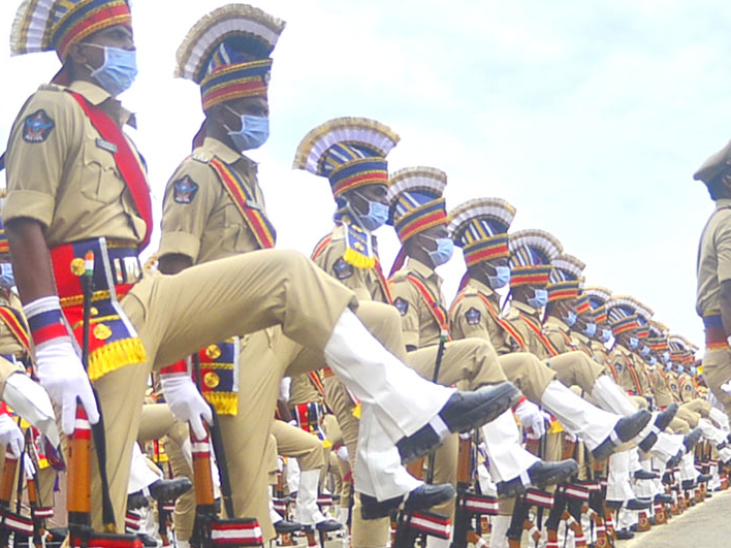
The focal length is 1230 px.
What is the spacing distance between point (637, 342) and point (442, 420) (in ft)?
63.4

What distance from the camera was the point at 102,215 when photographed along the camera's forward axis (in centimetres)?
489

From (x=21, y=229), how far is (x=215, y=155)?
1.66 metres

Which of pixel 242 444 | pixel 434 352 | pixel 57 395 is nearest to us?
pixel 57 395

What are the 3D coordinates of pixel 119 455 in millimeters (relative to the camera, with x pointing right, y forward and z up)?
(-927, 4672, -686)

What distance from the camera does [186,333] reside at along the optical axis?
4.80m

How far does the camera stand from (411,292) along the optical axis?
8763 mm

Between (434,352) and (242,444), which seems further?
(434,352)

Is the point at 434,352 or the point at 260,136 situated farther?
the point at 434,352

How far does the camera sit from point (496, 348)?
33.6 feet

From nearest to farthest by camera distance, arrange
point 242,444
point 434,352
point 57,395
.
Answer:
1. point 57,395
2. point 242,444
3. point 434,352

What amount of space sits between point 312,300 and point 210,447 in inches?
57.0

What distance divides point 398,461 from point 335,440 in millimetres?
11072

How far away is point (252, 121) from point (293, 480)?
9.62 meters

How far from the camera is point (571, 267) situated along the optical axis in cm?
1424

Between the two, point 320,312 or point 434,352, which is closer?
point 320,312

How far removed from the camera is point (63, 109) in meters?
4.87

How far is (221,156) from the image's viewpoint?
20.3 ft

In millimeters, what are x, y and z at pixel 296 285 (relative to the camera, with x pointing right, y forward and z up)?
(-254, 4585, -43)

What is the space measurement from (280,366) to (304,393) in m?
6.87

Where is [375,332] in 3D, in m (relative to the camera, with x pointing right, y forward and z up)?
(0.05, 5.97, -0.29)

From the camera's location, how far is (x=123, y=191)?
5011 mm

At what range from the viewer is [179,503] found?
10.3 m
